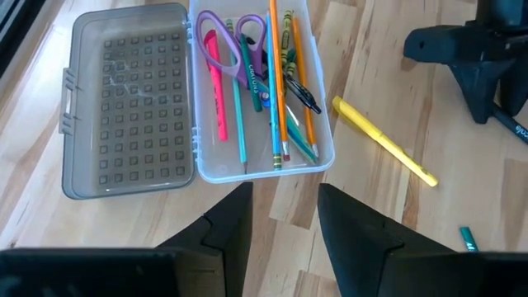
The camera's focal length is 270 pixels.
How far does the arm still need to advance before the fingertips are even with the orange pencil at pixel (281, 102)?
18.2 cm
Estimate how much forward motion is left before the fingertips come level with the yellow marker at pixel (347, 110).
18.9 cm
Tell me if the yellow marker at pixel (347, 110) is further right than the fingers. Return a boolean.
True
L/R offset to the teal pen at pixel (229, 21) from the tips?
5.6 cm left
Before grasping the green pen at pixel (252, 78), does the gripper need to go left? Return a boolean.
True
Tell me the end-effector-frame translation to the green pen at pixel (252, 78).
2.6 cm left, 3.0 cm up and 20.2 cm forward
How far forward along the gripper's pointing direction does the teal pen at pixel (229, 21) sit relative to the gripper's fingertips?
26.6 cm
